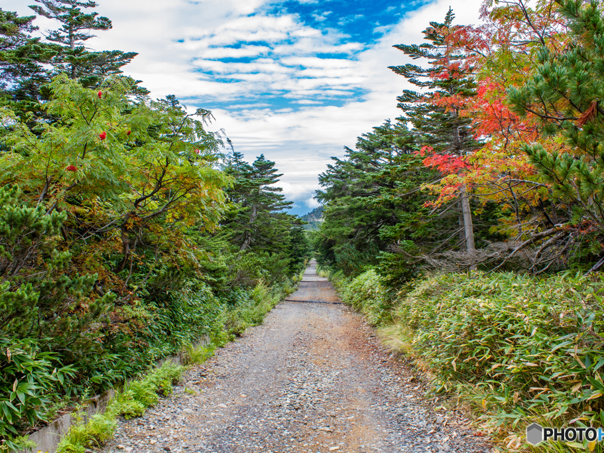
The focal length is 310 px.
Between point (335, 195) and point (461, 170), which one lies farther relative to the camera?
point (335, 195)

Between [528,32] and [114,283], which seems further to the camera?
[528,32]

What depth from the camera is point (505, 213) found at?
10641 mm

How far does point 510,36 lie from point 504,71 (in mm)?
941

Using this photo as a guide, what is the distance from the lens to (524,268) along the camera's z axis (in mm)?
6671

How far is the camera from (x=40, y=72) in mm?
12748

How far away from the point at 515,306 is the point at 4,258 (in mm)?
5844

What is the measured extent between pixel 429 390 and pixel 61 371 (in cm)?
468

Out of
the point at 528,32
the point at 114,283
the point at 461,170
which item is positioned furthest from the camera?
the point at 461,170

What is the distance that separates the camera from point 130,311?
4.53 m

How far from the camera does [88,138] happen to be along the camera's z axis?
3886 millimetres

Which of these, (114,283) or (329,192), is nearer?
(114,283)

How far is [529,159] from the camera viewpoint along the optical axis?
10.1 ft

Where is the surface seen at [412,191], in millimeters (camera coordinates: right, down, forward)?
(3337, -1057, 9427)

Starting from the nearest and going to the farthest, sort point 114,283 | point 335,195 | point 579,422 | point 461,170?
point 579,422
point 114,283
point 461,170
point 335,195

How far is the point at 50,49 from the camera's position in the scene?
12.6 metres

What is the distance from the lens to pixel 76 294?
336cm

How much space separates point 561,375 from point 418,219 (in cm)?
721

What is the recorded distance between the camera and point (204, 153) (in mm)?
5127

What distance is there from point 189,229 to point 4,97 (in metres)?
10.2

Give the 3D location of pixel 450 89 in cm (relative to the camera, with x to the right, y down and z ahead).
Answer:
(457, -420, 961)

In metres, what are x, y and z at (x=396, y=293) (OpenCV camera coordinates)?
(2.79, 1.99, 9.27)

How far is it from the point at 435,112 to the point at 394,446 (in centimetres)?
969
